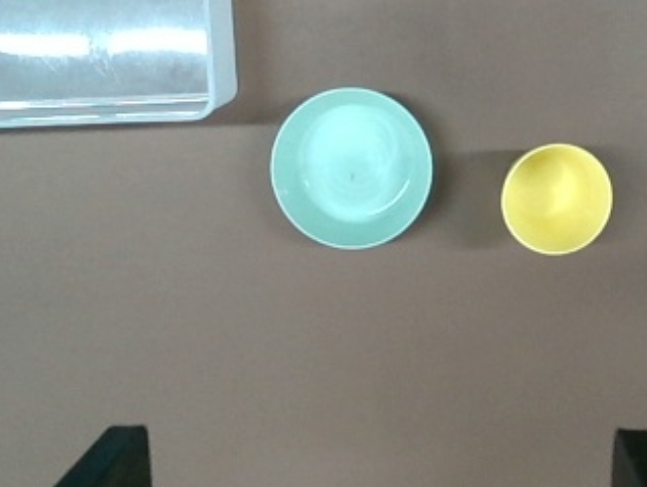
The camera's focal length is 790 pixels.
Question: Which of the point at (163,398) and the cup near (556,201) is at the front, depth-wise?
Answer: The cup near (556,201)

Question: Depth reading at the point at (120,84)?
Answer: Approximately 63.8 cm

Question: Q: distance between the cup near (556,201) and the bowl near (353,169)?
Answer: Approximately 16.1 cm

